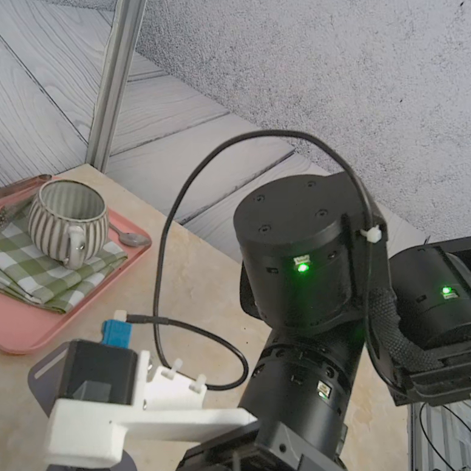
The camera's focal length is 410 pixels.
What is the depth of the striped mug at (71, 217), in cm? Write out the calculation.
True span: about 10.1 cm
Edges: (43, 252), (94, 190)
Span in the image = sqrt((94 - 43)^2 + (252 - 190)^2) = 80 px
Depth = focal length * true span / span in the image = 410 * 10.1 / 80 = 51.8 cm
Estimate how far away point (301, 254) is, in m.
0.17
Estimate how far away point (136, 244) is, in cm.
63.4
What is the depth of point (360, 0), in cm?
56.7
